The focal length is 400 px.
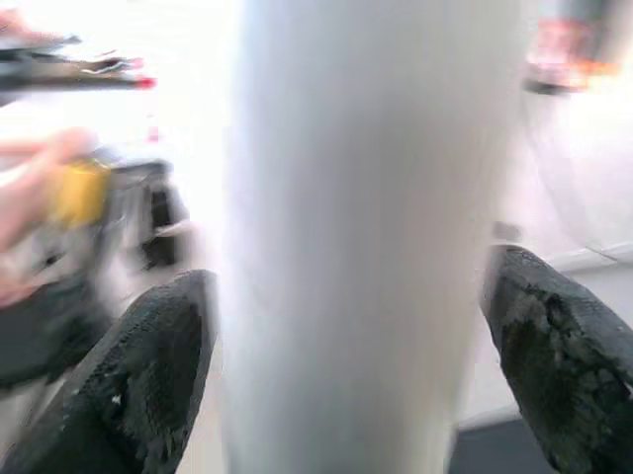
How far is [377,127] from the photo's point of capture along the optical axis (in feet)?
0.202

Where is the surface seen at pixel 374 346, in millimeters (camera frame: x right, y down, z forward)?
(8, 17, 64)

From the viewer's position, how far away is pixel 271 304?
0.219ft

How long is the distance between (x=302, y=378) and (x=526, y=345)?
1.64 inches

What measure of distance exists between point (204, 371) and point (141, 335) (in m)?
0.021

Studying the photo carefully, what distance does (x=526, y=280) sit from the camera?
7.5 centimetres

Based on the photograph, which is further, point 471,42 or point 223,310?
point 223,310

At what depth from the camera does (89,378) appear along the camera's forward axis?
6.1 centimetres

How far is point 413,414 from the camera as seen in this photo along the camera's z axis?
66mm

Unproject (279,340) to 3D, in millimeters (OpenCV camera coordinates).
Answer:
(-7, 18, 68)

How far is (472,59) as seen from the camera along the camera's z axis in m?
0.055

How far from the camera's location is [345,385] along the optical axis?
6.6 centimetres

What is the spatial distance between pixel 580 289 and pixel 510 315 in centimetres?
1.8

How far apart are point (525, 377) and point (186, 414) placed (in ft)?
0.206

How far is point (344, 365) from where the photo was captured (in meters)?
0.065

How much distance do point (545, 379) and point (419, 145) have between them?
45mm

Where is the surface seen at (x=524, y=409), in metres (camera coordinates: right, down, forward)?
(0.037, 0.032, 0.074)

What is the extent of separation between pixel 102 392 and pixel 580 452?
72 millimetres

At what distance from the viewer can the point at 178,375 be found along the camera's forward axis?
7.2 centimetres
